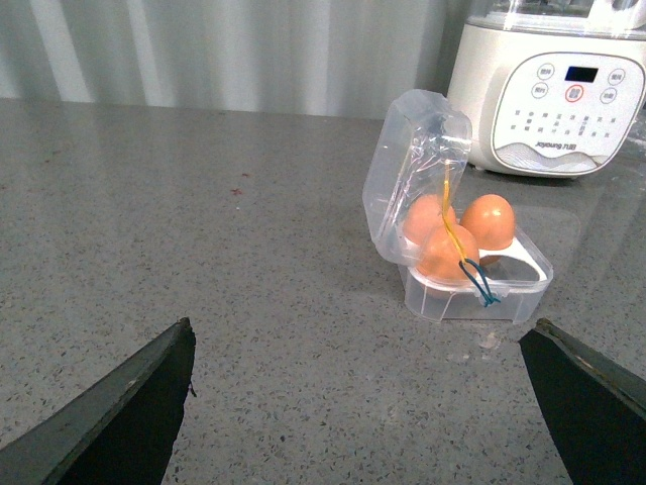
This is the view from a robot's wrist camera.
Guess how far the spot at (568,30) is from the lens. 42.9 cm.
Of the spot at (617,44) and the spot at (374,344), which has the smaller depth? The spot at (374,344).
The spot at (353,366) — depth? 23.8 cm.
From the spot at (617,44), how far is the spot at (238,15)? 53.5 cm.
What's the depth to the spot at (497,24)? 46.1 cm.
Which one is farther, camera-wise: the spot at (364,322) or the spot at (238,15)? The spot at (238,15).
